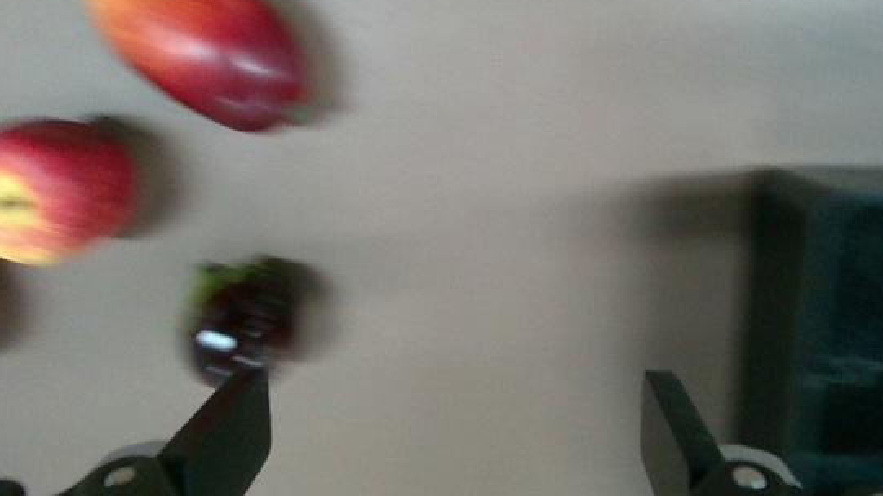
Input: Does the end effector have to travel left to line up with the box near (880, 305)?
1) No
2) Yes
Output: 1
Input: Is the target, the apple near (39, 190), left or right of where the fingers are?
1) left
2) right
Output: 1
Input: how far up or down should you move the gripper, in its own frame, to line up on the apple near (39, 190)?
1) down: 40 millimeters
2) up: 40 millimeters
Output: 2
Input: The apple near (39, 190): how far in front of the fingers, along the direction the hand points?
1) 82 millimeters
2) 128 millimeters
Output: 2
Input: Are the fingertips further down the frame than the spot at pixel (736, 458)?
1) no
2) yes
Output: 1
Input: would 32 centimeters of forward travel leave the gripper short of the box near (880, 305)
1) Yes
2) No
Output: 2
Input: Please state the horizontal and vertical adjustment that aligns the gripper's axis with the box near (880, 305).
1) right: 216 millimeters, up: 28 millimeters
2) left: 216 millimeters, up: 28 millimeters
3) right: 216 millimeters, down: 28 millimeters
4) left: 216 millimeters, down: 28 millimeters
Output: 3
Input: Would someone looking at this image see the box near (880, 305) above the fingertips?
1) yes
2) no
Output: 1
